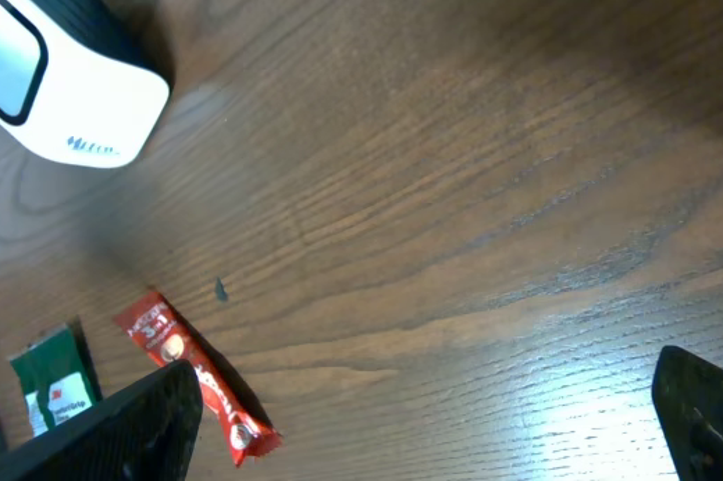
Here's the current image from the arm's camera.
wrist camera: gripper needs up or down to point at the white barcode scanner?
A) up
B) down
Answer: A
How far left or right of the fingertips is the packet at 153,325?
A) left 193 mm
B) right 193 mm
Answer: A
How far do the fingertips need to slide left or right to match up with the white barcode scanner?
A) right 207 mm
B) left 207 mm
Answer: B
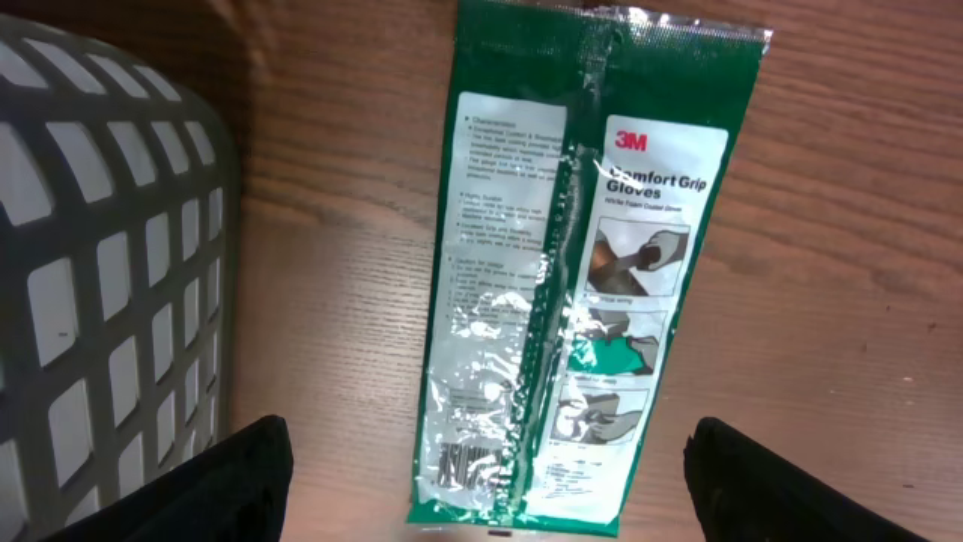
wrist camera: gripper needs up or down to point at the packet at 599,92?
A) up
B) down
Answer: A
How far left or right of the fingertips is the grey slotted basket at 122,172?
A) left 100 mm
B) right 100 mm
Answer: A
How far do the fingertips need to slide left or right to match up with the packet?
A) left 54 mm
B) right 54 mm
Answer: B
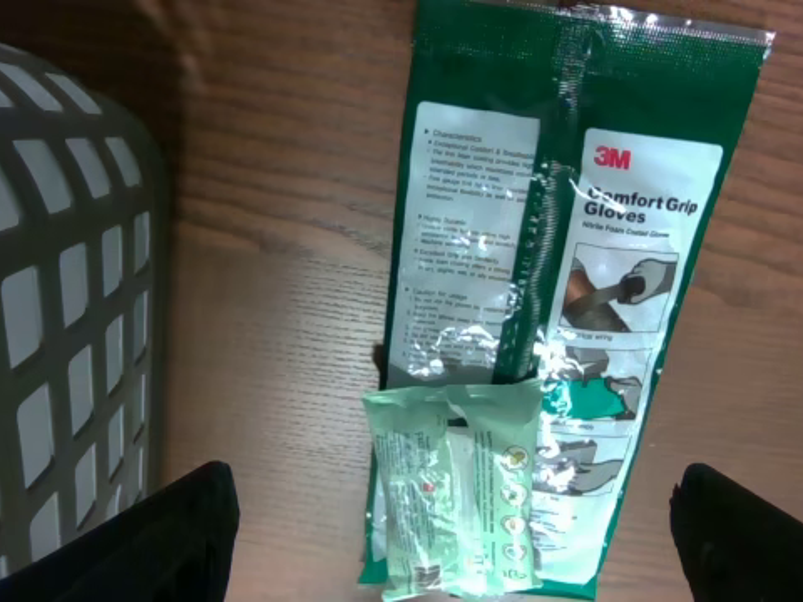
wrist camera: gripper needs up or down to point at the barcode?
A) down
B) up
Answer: A
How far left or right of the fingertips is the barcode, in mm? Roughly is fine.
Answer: left 12 mm
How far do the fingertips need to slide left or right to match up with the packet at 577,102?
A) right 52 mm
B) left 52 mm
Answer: A
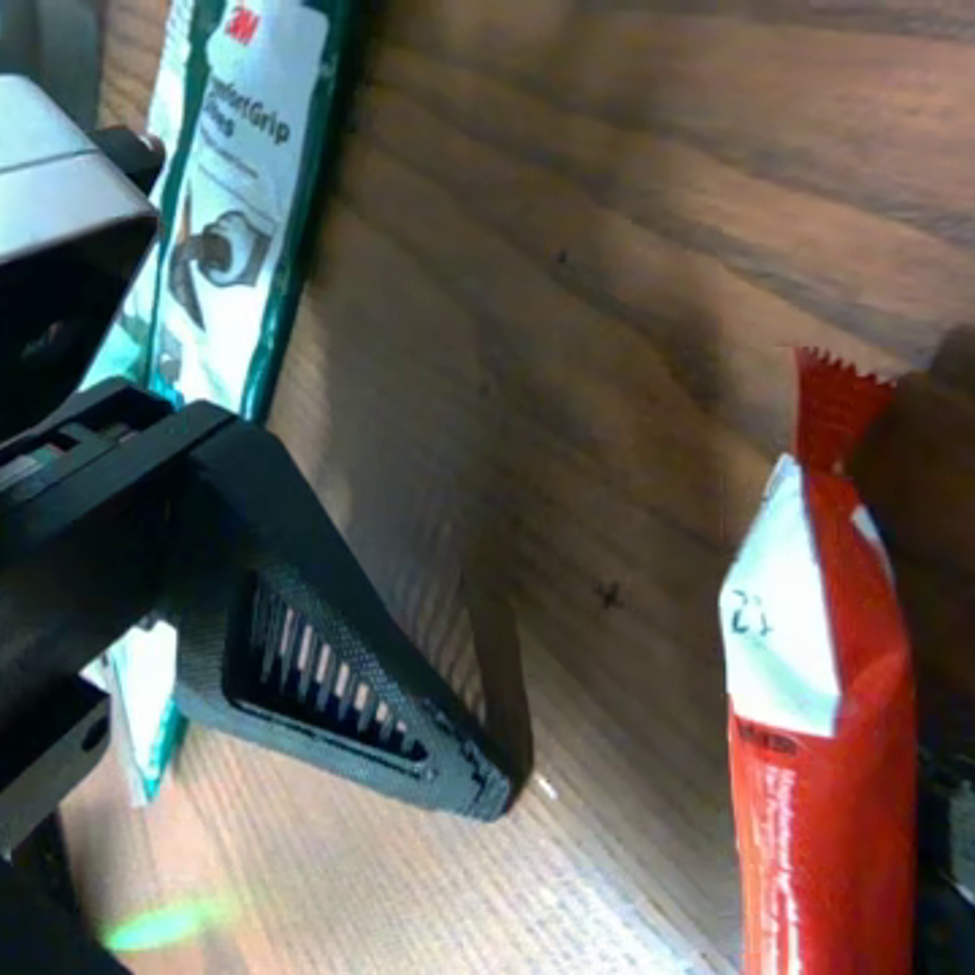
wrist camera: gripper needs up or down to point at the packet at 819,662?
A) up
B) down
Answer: A
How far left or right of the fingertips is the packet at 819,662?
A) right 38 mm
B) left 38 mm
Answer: A
